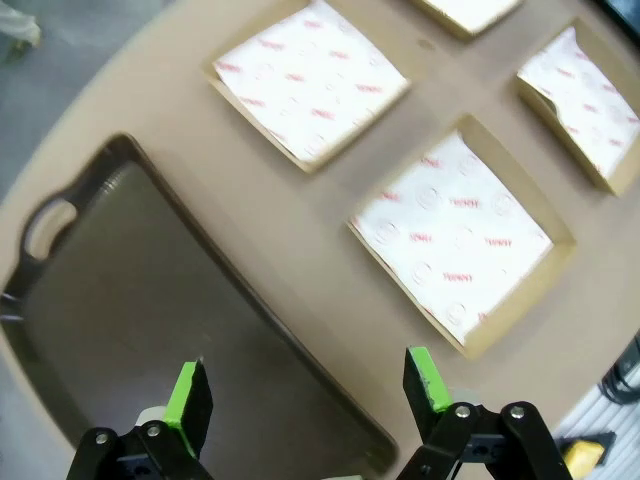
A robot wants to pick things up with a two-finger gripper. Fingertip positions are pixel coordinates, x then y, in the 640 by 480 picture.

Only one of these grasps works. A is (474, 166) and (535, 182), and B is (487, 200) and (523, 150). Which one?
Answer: B

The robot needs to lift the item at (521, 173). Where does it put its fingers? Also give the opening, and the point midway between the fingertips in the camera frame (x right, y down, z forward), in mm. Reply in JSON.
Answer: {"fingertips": [[393, 302], [463, 238]], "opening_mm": 77, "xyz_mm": [92, 18, 277]}

